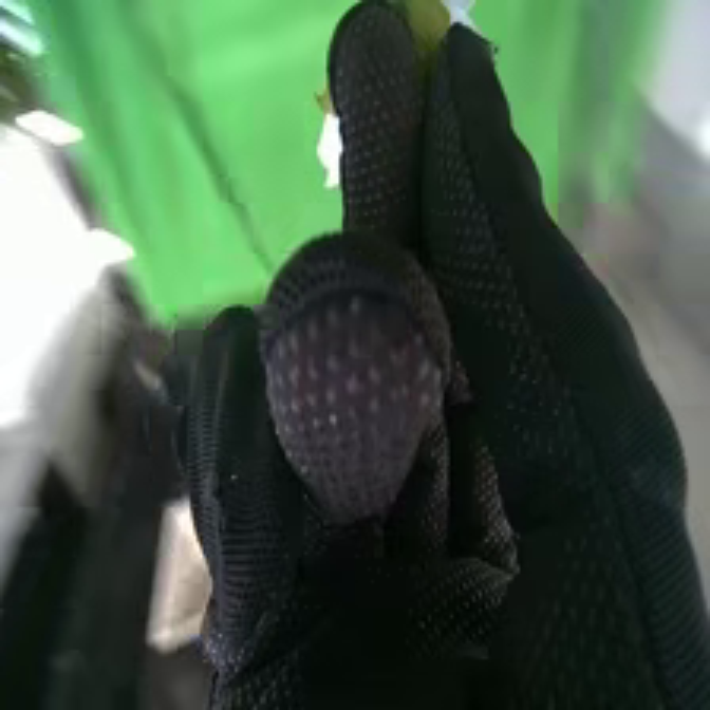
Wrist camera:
Operator: Which of pixel (68, 381) and pixel (39, 499) is at the greater distance from the camera?
A. pixel (39, 499) B. pixel (68, 381)
Robot: B. pixel (68, 381)
Operator: Which of pixel (33, 505) and pixel (74, 423) is at the greater distance from the camera?
A. pixel (74, 423) B. pixel (33, 505)
Robot: A. pixel (74, 423)
Operator: What's the distance from my viewpoint to pixel (58, 477)?
A. 2.56 metres B. 8.65 metres C. 1.39 metres D. 4.71 metres
Robot: A. 2.56 metres
Operator: How far away from the viewer does pixel (77, 515) sit?
A. 1.41 metres B. 8.98 metres C. 2.61 metres D. 4.84 metres
Robot: C. 2.61 metres
Operator: How far is pixel (68, 448) from where the picture was taken?
A. 1.29 metres B. 1.85 metres C. 2.67 metres
Robot: C. 2.67 metres
Operator: Taking depth into account, what's the distance between pixel (33, 505) and pixel (74, 423)?
A. 0.30 metres B. 0.47 metres
Robot: B. 0.47 metres
